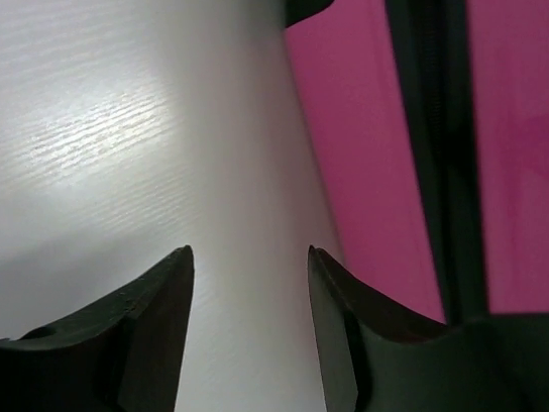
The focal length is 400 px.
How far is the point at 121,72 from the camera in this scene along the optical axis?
0.20 meters

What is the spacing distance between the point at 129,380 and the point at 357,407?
0.150 ft

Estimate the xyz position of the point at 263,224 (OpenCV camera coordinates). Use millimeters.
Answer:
(-7, 13, 269)

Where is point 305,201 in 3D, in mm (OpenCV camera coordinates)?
(22, -3, 290)

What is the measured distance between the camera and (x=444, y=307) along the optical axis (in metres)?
0.23

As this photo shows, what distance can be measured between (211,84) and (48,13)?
88mm

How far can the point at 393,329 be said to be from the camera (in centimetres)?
7.1

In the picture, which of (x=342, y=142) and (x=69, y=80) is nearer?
(x=69, y=80)

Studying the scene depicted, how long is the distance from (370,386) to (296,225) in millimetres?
228

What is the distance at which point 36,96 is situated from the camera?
0.595 feet

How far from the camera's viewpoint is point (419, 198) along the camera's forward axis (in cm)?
21.8

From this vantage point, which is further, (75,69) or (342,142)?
(342,142)

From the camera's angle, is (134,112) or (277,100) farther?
(277,100)

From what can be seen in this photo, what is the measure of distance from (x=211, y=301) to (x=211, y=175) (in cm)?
8.0

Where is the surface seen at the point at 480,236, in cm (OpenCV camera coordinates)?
(10.3, 1.5, 19.7)

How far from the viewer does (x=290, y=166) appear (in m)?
0.28

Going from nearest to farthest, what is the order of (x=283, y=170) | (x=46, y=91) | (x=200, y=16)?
(x=46, y=91), (x=200, y=16), (x=283, y=170)

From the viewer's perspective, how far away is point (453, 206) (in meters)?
0.20

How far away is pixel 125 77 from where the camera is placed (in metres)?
0.20

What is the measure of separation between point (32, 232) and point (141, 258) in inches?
2.20

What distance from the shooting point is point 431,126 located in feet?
0.64

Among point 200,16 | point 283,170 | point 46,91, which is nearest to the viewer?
point 46,91
